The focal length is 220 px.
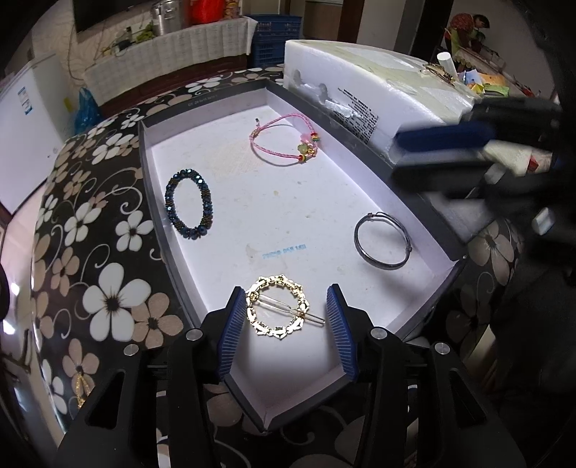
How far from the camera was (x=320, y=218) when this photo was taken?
17.2cm

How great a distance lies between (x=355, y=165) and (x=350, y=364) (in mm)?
166

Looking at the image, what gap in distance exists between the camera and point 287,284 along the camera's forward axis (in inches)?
5.56

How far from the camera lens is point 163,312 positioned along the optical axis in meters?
0.131

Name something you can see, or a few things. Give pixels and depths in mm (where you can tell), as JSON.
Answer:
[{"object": "pink cord bracelet", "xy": [284, 140]}, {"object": "gold ring hair clip", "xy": [277, 311]}, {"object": "white-lined tray", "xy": [144, 173], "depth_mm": 142}, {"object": "flower-patterned table", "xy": [107, 295], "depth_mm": 130}, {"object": "dark metal bangle", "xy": [383, 240]}, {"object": "blue bead bracelet", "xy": [189, 202]}]

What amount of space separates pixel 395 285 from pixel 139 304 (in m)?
0.189

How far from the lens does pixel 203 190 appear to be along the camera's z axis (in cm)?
17.8

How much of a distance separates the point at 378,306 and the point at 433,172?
0.097 m

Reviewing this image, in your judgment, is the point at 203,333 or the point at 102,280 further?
the point at 102,280

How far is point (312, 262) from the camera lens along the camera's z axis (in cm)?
15.3

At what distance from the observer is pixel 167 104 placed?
0.273 metres

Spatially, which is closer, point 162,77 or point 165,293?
point 165,293

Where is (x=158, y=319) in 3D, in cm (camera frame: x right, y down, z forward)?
(-9.1, 5.7, 12.8)

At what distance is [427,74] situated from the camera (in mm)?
188

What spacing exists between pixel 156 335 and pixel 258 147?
191 mm

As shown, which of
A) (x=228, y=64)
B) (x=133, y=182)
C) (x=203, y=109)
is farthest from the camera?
(x=228, y=64)

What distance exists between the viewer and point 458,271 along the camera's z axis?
0.118 m

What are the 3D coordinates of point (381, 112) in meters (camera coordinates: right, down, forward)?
(0.076, -0.103, 0.148)
